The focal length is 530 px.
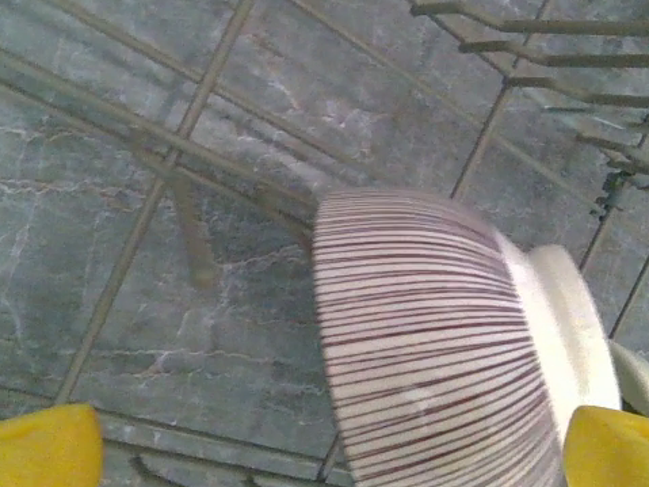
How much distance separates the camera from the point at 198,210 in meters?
0.213

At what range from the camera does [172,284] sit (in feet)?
0.707

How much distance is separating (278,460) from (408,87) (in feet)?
0.608

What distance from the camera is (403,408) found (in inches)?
4.34

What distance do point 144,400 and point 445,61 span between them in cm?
20.0

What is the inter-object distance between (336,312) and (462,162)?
16.9 cm

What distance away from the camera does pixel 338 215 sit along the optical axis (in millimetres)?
133

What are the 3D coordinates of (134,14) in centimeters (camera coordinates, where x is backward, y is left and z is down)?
(-18.8, 6.8, -8.2)

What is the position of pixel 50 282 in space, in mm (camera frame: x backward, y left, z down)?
(-197, 101, 14)

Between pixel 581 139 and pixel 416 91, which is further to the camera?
pixel 581 139

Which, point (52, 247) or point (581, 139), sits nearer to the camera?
point (52, 247)

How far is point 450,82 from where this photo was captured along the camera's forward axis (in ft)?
0.815

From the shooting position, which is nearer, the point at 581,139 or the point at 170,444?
the point at 170,444

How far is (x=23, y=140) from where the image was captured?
0.601 feet

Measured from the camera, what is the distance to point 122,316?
0.690 ft

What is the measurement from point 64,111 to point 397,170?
0.140 m

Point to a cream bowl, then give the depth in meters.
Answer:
[572,318], 0.130 meters

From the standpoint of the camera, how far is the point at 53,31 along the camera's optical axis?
0.180 meters
